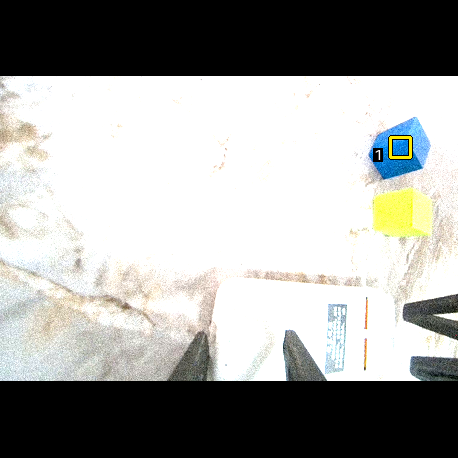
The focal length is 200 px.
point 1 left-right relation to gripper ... right
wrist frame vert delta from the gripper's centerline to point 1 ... 7 cm up
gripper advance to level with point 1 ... 11 cm
